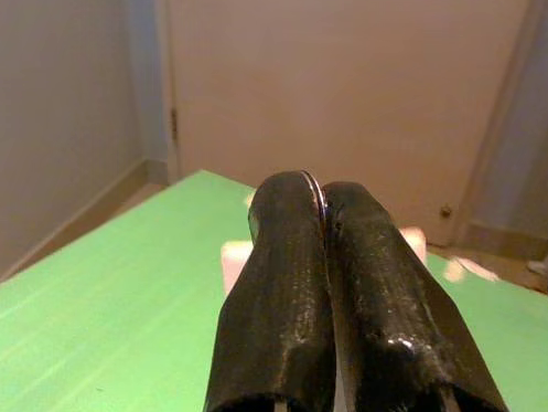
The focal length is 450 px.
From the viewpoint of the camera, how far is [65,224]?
108.9 centimetres

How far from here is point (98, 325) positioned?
383mm

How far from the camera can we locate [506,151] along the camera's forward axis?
98.4 cm

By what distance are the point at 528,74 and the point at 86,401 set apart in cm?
96.9

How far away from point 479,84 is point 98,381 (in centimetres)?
91.3

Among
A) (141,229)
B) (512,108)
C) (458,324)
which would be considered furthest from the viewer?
(512,108)

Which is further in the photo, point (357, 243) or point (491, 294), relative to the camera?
point (491, 294)

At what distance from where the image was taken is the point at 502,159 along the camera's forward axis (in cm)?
99.5

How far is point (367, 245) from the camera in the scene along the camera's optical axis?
0.070 m

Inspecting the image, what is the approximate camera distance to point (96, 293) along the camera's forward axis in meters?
0.415

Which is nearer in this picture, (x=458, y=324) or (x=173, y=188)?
(x=458, y=324)

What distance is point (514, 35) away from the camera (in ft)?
2.877

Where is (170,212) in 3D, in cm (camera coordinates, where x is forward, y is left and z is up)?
(53.0, 12.2, -0.7)

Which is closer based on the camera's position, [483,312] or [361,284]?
[361,284]

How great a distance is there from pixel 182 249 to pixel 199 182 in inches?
5.47

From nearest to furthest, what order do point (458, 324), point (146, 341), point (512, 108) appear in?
point (458, 324) < point (146, 341) < point (512, 108)

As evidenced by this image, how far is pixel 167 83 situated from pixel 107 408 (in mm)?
988

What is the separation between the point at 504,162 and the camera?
0.998m

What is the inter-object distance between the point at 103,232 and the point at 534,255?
40.04 inches

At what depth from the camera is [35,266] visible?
0.444m

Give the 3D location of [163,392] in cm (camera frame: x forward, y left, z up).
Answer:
(33.3, 8.0, -13.5)

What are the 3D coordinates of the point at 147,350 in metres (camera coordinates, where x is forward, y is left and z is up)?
(0.363, 0.101, -0.114)

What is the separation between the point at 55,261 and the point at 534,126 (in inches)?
37.38
